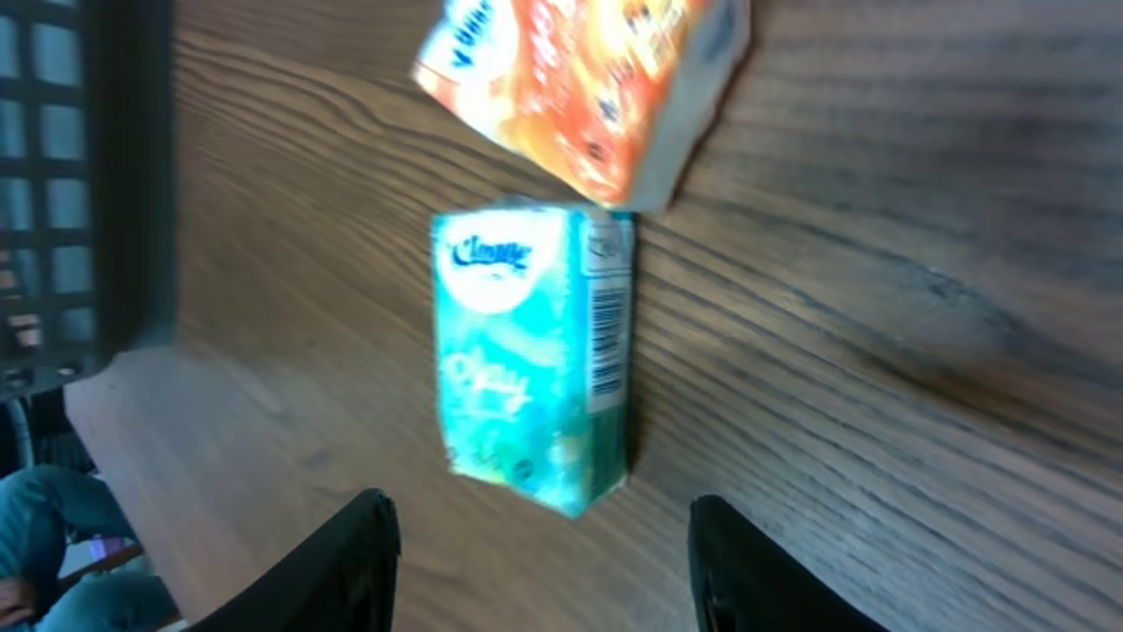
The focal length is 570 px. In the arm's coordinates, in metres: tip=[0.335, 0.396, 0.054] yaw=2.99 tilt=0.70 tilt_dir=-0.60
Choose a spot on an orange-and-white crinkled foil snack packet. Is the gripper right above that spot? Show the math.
Orange-and-white crinkled foil snack packet: pixel (583, 79)
Spot straight below the gripper: (701, 426)
Gap right in the image ≈ -0.015 m
Gap up in the image ≈ 0.078 m
Image right, in the arm's axes = (cos(yaw), sin(yaw)) = (cos(2.99), sin(2.99)) = (-0.989, 0.151)
Image up, in the arm's axes = (-sin(yaw), cos(yaw)) = (-0.151, -0.989)
Move = gap right · image right + gap up · image up = -0.015 · (-0.989, 0.151) + 0.078 · (-0.151, -0.989) = (0.003, -0.079) m
Goal = tip + move = (0.335, 0.396) + (0.003, -0.079) = (0.338, 0.317) m
Distance to move = √(0.003² + (-0.079)²) = 0.079 m
Lined up (within 0.02 m)? 0.079 ≥ 0.02, so no
